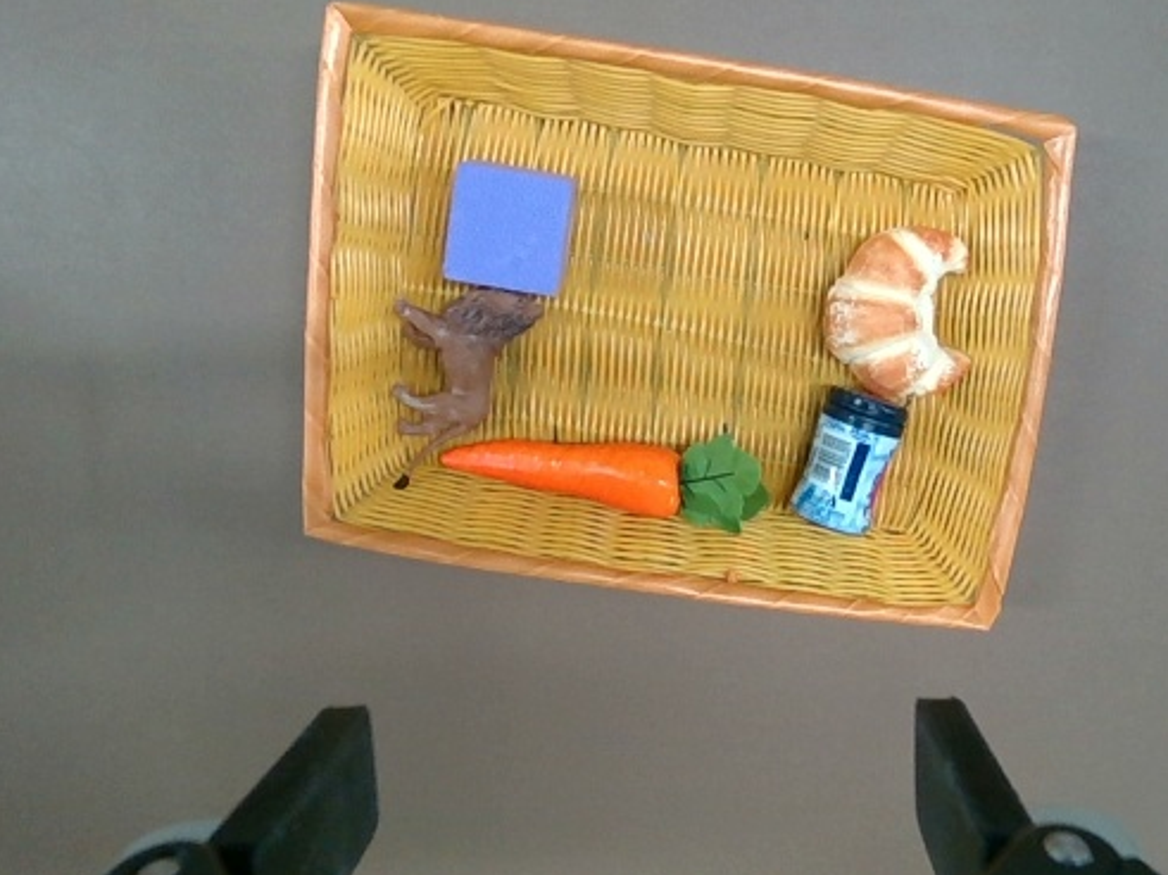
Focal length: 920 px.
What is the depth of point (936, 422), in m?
0.560
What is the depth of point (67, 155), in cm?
52.8
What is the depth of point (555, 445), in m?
0.544
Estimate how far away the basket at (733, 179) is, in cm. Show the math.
Real size ≈ 39.5 cm
Edge pixels: (310, 270), (1044, 378)
Apparent size = √((1044 − 310)² + (378 − 270)²) = 742 px
Distance from the camera = focal length × real size ÷ apparent size = 920 × 39.5 ÷ 742 = 49.0 cm
